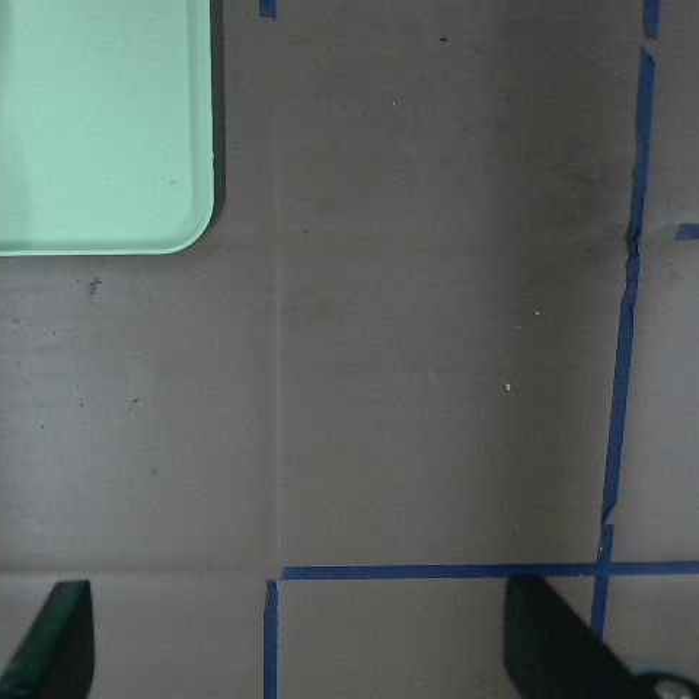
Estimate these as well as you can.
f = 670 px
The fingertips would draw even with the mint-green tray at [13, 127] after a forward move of 28.1 cm.
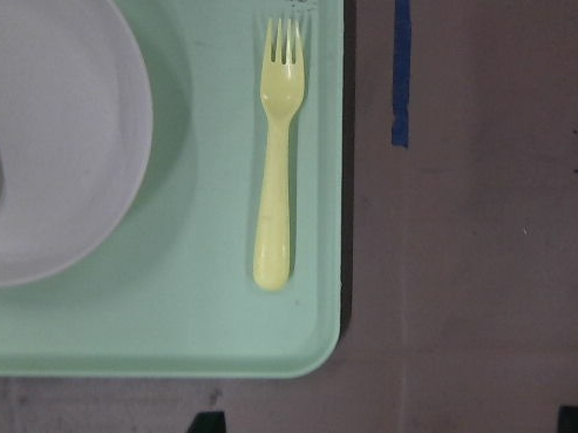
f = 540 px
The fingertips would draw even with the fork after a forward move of 16.8 cm.
